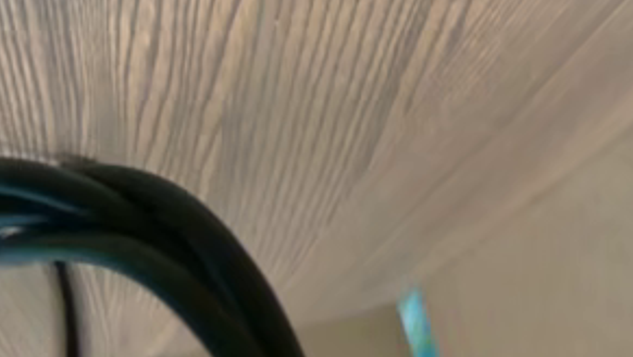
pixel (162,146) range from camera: 0.403 m.
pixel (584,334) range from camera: 0.715 m.
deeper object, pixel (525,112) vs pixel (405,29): Pixel (525,112).
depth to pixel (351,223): 0.644 m.
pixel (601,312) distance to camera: 0.684 m.
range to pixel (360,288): 0.941 m.
